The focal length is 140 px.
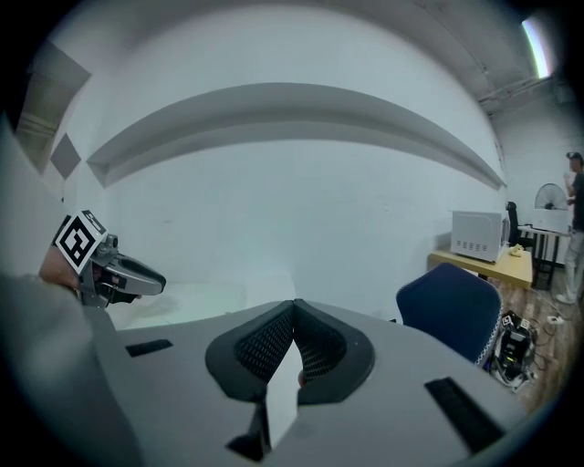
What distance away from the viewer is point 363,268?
0.605 metres

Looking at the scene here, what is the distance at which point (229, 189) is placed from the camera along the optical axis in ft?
1.660

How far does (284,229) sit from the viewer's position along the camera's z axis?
21.48 inches

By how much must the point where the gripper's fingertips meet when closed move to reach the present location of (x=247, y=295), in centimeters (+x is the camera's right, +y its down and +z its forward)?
(-14.3, 15.3, 31.1)

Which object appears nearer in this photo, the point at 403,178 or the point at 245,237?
the point at 245,237

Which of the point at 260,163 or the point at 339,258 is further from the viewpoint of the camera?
the point at 339,258

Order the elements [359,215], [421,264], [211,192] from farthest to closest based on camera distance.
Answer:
1. [421,264]
2. [359,215]
3. [211,192]

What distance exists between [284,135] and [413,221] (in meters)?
0.790

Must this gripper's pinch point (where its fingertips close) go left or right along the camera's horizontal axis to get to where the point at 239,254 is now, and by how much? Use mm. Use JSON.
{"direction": "left", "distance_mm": 212}

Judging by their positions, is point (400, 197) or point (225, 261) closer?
point (225, 261)

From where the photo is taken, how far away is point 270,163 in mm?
514

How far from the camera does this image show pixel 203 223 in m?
0.507

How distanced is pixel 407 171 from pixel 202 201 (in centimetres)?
101.8

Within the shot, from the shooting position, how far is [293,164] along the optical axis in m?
0.524

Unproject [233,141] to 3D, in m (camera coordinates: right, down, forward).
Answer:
(-0.250, -0.380, 0.486)

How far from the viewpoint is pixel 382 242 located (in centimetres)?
60.5

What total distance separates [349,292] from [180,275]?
31.43 inches

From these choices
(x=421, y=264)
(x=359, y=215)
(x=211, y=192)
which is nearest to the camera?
(x=211, y=192)

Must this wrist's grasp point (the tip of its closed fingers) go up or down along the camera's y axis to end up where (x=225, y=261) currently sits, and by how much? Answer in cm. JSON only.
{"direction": "down", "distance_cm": 6.3}

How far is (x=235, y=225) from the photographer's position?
1.716ft

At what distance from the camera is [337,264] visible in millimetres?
586

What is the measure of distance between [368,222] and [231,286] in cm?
64.6

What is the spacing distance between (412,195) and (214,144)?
3.310 ft

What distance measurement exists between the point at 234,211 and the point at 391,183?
74.2cm

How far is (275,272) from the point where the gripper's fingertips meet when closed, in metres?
0.468

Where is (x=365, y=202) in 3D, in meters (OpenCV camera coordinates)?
(0.324, -0.137, 0.575)

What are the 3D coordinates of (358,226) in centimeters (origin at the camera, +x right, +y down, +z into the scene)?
(28.7, -2.9, 58.1)
